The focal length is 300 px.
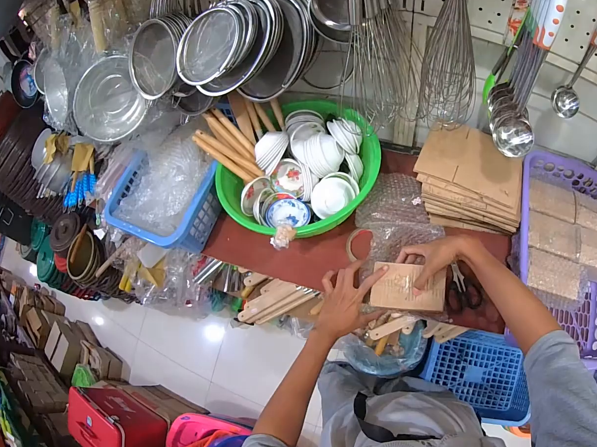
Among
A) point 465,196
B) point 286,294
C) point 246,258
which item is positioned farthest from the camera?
point 286,294

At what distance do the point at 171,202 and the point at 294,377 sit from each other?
1.415 feet

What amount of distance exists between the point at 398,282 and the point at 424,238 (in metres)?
0.144

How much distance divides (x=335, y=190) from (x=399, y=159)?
0.812ft

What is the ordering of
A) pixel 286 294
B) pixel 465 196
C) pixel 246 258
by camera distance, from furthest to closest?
pixel 286 294, pixel 246 258, pixel 465 196

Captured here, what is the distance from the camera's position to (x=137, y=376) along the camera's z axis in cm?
153.7

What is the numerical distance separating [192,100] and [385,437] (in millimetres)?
716

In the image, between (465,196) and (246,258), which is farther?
(246,258)

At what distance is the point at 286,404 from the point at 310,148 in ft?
1.511

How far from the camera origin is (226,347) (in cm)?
418.3

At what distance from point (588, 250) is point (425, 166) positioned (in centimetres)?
40.7

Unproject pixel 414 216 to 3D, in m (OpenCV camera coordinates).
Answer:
(0.250, -0.017, 0.627)

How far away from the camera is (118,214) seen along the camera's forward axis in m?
0.675

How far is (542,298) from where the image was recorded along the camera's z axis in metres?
0.438

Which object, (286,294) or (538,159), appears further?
(286,294)

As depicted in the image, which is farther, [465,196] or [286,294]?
[286,294]

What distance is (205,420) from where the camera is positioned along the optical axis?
1046 mm

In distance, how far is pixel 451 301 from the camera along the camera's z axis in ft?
1.767

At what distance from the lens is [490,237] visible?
0.577 metres

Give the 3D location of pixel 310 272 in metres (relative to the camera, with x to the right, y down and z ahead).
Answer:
(0.024, 0.103, 0.637)

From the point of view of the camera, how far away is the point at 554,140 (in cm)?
49.5

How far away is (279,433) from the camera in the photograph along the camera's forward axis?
0.364 m

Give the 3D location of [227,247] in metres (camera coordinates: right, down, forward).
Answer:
(-0.171, 0.055, 0.715)
